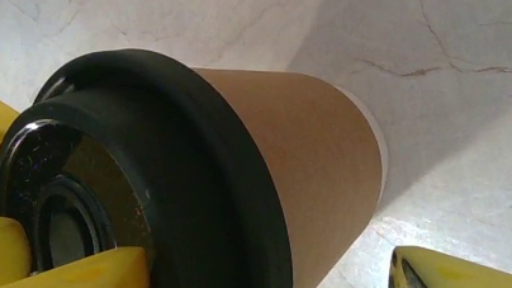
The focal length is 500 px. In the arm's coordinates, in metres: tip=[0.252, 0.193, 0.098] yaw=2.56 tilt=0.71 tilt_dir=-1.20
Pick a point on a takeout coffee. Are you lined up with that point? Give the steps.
Takeout coffee: at (306, 146)
Where the gripper would land if lowered vertically: (274, 269)
Offset right in the picture ≈ -0.012 m (measured in the arm's xy plane; from this camera angle, the point appears right of the landing spot)
Offset up in the picture ≈ 0.016 m
Picture right, in the arm's axes = (cos(yaw), sin(yaw)) = (cos(2.56), sin(2.56)) = (-0.836, 0.549)
Picture up, in the arm's axes = (-sin(yaw), cos(yaw)) = (-0.549, -0.836)
Move = offset right × picture right + offset up × picture up = -0.012 × (-0.836, 0.549) + 0.016 × (-0.549, -0.836) = (0.001, -0.020) m
Goal = tip + move = (0.252, 0.193) + (0.001, -0.020) = (0.253, 0.173) m
Distance to move = √(0.001² + (-0.020)²) = 0.02002 m
Lined up (within 0.02 m)? 0.02002 ≥ 0.02, so no
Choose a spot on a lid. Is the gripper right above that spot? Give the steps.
Lid: at (141, 197)
Where the gripper would land if lowered vertically: (274, 269)
Offset right in the picture ≈ -0.019 m
Offset up in the picture ≈ 0.014 m
Picture right, in the arm's axes = (cos(yaw), sin(yaw)) = (cos(2.56), sin(2.56)) = (-0.836, 0.549)
Picture up, in the arm's axes = (-sin(yaw), cos(yaw)) = (-0.549, -0.836)
Move = offset right × picture right + offset up × picture up = -0.019 × (-0.836, 0.549) + 0.014 × (-0.549, -0.836) = (0.008, -0.022) m
Goal = tip + move = (0.252, 0.193) + (0.008, -0.022) = (0.260, 0.171) m
Distance to move = √(0.008² + (-0.022)²) = 0.023 m
Lined up (within 0.02 m)? 0.023 ≥ 0.02, so no
